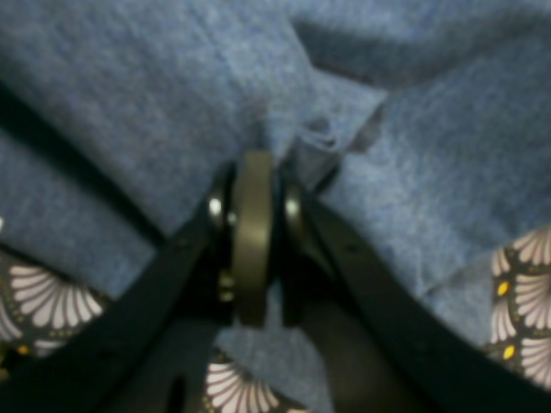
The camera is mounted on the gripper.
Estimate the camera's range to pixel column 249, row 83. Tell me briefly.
109 mm from the camera.
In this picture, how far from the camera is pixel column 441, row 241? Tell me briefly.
It's about 132 mm away.
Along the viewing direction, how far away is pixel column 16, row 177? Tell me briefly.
Maybe 126 mm.
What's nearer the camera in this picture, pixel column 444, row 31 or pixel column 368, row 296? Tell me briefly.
It's pixel column 368, row 296.
